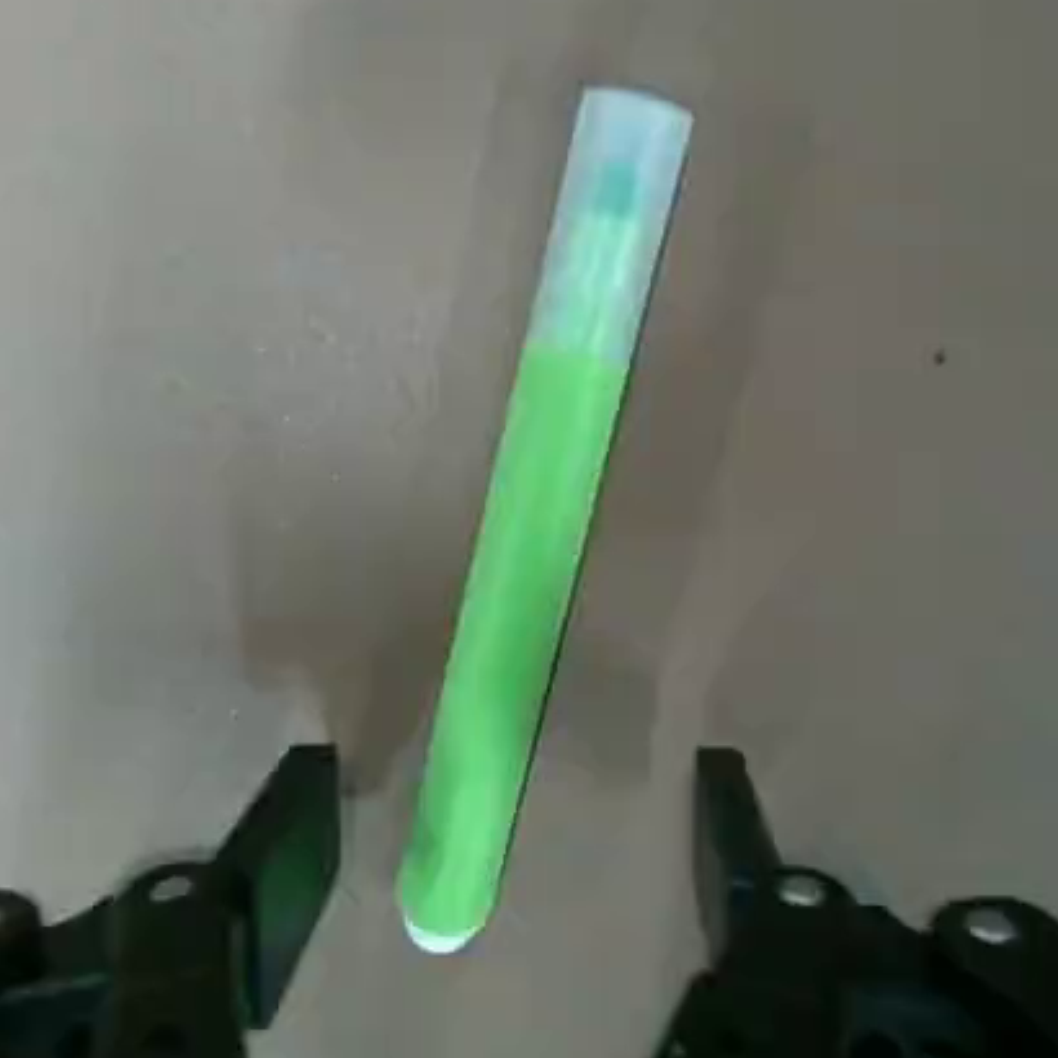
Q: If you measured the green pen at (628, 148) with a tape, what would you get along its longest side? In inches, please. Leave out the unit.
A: 5
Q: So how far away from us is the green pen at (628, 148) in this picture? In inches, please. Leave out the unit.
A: 5
